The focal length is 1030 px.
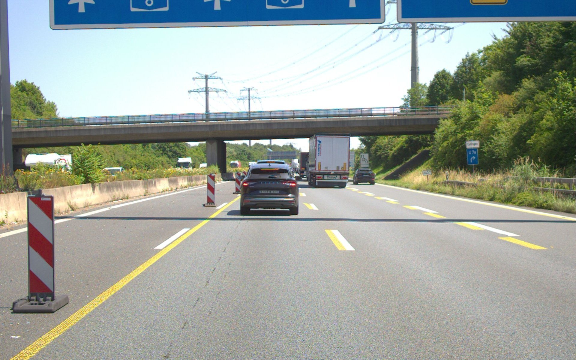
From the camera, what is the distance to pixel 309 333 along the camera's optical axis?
9.37 metres

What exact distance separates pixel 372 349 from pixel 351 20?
20926 mm

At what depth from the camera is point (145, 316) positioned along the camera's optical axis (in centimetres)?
1047

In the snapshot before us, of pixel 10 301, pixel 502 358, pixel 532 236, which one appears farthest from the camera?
pixel 532 236

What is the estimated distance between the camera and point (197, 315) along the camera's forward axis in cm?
1046

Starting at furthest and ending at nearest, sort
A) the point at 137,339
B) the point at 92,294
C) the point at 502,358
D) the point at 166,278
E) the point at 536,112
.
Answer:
the point at 536,112 > the point at 166,278 > the point at 92,294 > the point at 137,339 > the point at 502,358

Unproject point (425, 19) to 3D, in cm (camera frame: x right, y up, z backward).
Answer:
(387, 432, -2857)

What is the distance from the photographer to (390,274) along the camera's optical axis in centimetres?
1449

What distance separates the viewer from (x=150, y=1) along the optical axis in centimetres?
2849

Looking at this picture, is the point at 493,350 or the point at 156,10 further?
the point at 156,10

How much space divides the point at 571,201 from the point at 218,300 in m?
27.7

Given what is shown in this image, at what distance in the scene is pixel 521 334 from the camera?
9340mm

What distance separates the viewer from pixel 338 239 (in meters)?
21.1

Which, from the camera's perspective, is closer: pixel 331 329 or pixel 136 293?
pixel 331 329

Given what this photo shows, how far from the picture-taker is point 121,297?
11058 mm

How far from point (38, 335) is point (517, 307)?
526 centimetres

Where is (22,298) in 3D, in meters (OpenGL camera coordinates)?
(-3.01, -1.39, -11.77)

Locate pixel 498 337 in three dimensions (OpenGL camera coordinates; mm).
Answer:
(1922, -1450, -9310)

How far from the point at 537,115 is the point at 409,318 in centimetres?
5632

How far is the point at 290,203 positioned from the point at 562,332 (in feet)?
71.0

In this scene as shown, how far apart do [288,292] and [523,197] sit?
109ft

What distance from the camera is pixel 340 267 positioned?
1545cm

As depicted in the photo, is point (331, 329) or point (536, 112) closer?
point (331, 329)
